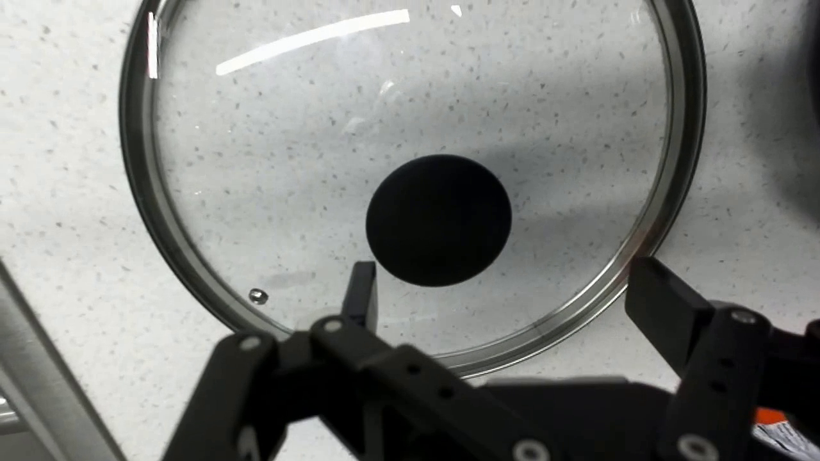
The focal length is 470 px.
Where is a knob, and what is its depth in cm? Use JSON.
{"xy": [439, 221], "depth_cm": 18.2}
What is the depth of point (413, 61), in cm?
21.8
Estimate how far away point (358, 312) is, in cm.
12.3
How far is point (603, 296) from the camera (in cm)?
29.0
